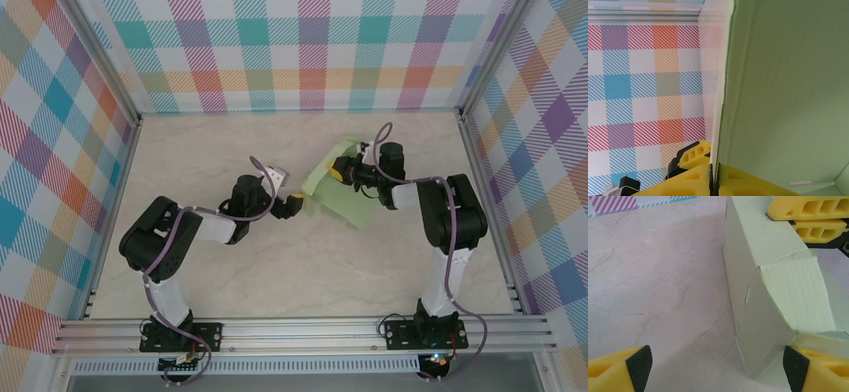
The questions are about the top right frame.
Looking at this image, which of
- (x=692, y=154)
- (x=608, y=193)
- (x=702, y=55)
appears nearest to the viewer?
(x=608, y=193)

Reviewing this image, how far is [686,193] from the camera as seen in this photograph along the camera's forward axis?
0.229ft

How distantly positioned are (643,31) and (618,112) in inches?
11.96

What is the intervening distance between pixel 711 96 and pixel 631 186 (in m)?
0.40

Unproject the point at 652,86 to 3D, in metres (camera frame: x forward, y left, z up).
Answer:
(0.746, 0.239, 0.040)

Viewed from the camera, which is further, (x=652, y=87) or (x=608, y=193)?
(x=652, y=87)

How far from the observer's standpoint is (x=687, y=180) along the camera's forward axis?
74mm

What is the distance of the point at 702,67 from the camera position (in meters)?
0.70

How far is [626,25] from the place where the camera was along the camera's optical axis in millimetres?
725

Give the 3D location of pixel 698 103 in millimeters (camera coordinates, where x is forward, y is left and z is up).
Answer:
(786, 77, -22)

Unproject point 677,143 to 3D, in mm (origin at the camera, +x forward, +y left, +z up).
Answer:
(766, 153, -169)

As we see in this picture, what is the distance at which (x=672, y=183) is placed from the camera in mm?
71

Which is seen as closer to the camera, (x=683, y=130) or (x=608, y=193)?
(x=608, y=193)

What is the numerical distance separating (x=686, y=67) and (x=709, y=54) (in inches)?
8.68

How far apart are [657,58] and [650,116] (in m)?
0.22

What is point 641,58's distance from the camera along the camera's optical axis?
2.419 ft

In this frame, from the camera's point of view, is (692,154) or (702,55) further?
(702,55)

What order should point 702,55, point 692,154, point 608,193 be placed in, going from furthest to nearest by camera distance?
point 702,55 > point 692,154 > point 608,193

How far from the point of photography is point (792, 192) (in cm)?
6.6

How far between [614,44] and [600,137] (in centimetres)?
32.9

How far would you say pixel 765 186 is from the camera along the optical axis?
0.07 m

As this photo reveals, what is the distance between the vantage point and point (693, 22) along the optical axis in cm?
77.6

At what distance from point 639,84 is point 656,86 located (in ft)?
0.20
